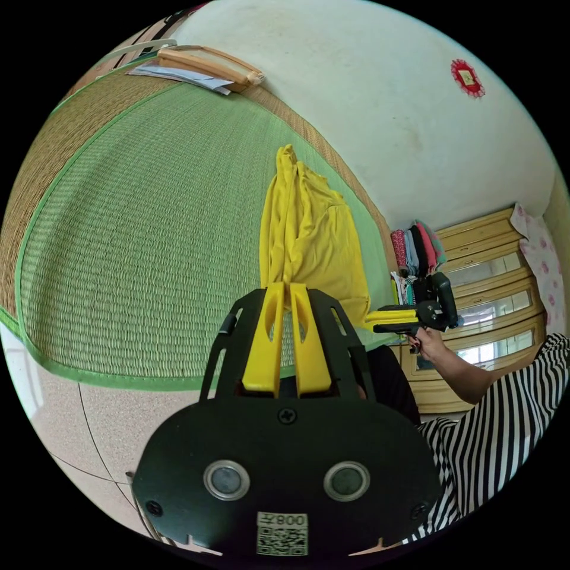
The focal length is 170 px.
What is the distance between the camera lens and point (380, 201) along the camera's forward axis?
4.152ft

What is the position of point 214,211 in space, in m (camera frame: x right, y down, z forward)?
(-0.119, -0.132, 0.245)

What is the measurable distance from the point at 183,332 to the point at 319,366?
7.06 inches

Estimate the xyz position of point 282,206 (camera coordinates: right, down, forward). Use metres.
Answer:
(-0.008, -0.180, 0.333)

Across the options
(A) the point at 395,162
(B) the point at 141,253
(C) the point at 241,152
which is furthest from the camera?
(A) the point at 395,162

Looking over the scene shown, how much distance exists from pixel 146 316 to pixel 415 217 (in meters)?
2.06

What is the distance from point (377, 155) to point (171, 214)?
1.36 metres

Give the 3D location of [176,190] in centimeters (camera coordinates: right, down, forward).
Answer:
(-17.1, -15.6, 19.8)

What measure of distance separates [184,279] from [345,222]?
542 millimetres

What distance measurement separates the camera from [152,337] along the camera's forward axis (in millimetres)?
150

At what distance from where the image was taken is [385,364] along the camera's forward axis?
59.6 centimetres

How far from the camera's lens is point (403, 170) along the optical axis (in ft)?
2.96

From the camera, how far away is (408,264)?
128.3 cm

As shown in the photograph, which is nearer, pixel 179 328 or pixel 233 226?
pixel 179 328

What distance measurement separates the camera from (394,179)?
101.4 centimetres

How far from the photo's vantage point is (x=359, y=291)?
49.5 cm

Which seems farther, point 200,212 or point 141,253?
point 200,212

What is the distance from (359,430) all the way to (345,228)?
0.59m

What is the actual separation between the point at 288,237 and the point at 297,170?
0.26 meters

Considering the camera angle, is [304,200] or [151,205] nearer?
[151,205]

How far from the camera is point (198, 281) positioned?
0.21 m

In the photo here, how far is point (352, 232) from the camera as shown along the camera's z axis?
579 mm

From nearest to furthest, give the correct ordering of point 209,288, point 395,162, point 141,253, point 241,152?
point 141,253, point 209,288, point 241,152, point 395,162
